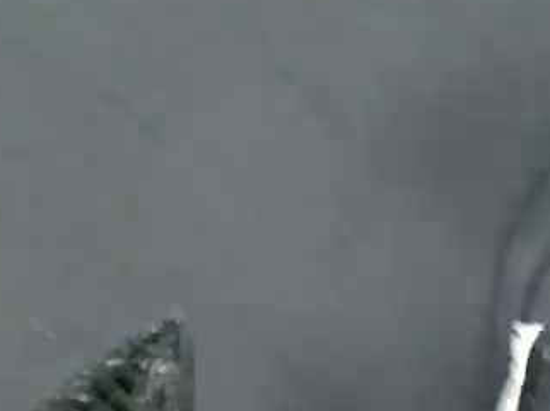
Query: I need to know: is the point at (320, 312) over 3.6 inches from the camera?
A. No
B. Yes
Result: B
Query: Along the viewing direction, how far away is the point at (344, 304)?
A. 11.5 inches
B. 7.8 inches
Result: B
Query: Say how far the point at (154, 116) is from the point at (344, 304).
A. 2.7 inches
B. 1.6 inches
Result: A
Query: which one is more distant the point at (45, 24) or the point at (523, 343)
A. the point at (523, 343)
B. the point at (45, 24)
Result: A
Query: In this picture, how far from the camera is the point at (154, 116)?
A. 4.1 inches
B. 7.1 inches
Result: B
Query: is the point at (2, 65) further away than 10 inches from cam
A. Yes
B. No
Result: B
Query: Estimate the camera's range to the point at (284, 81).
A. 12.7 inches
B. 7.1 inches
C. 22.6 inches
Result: B
